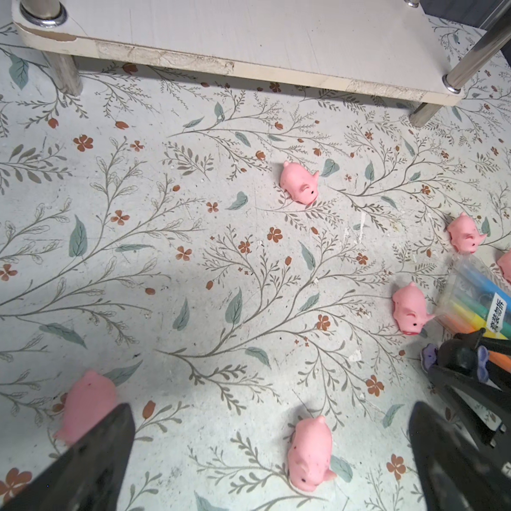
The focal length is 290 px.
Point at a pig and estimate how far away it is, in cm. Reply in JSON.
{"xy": [309, 471], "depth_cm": 21.0}
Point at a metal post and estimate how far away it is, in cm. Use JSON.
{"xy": [456, 78], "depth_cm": 37.8}
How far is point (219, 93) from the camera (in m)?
0.340
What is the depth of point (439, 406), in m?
0.292
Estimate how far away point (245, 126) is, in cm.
33.6
